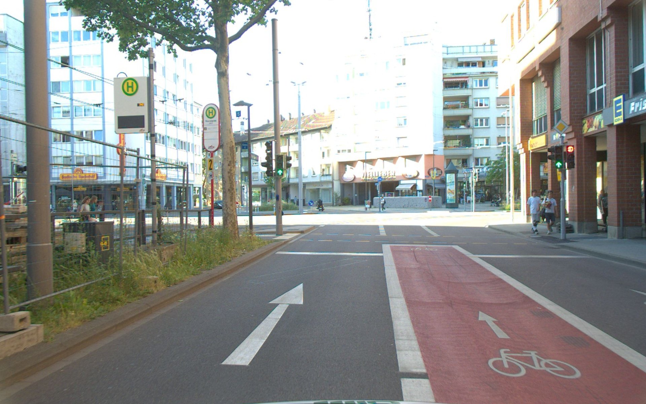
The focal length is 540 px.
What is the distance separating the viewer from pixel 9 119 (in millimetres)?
5293

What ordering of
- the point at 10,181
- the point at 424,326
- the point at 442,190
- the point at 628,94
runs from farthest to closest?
the point at 442,190 > the point at 628,94 > the point at 424,326 > the point at 10,181

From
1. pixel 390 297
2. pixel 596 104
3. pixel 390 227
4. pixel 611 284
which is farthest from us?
pixel 390 227

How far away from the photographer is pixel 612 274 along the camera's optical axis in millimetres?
10902

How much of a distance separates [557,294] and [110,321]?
6769mm

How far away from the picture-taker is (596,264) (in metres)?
12.5

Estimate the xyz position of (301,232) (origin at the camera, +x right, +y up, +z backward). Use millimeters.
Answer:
(-1137, -1374, -23313)

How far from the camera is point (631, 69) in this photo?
18167 mm

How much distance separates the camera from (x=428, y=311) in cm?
743

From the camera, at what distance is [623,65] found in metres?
18.2

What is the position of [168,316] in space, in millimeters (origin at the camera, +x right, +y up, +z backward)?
(-2054, -1442, -6973)

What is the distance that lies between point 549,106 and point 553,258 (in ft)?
47.4

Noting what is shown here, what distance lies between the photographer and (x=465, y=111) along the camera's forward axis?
259ft

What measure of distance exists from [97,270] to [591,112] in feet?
64.2

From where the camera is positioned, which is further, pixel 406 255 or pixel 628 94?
pixel 628 94

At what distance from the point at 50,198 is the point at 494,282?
7.45 meters

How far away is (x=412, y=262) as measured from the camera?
1307 centimetres

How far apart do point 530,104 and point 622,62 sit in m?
11.2

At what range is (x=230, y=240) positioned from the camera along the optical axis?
548 inches

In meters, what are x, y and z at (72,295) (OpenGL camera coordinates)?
(-3.13, -1.13, -6.66)

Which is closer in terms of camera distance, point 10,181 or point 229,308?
point 10,181

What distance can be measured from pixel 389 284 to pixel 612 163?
12.8m

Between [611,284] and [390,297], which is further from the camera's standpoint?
[611,284]
